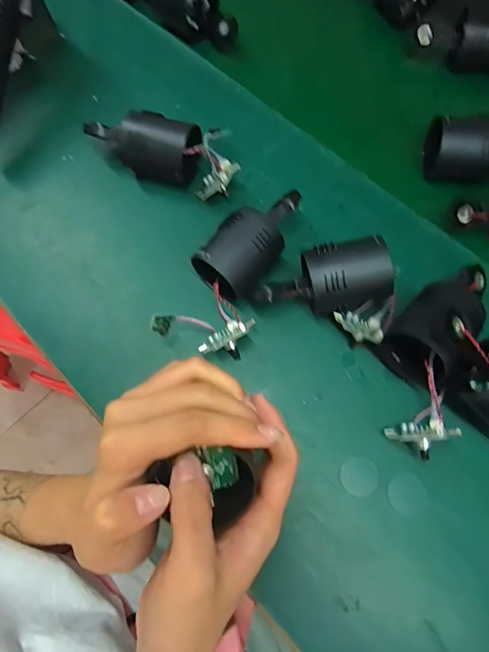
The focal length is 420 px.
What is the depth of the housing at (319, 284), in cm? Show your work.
Opposite edges: (250, 298), (394, 271)
Real size ≈ 12.5 cm
Size in the image = sqrt((394 - 250)^2 + (298 - 271)^2) = 147 px
Distance from the camera = focal length * real size / size in the image = 420 * 12.5 / 147 = 35.7 cm
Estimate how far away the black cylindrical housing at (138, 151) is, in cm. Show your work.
Opposite edges: (83, 131), (198, 155)
Real size ≈ 11.6 cm
Size in the image = sqrt((198 - 83)^2 + (155 - 131)^2) = 117 px
Distance from the camera = focal length * real size / size in the image = 420 * 11.6 / 117 = 41.6 cm
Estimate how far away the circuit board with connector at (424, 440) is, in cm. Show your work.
Opposite edges: (386, 438), (460, 429)
Real size ≈ 5.7 cm
Size in the image = sqrt((460 - 386)^2 + (438 - 429)^2) = 75 px
Distance from the camera = focal length * real size / size in the image = 420 * 5.7 / 75 = 31.9 cm
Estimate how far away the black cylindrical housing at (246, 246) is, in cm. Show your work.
Opposite edges: (294, 190), (210, 286)
Real size ≈ 11.5 cm
Size in the image = sqrt((294 - 210)^2 + (286 - 190)^2) = 128 px
Distance from the camera = focal length * real size / size in the image = 420 * 11.5 / 128 = 37.7 cm
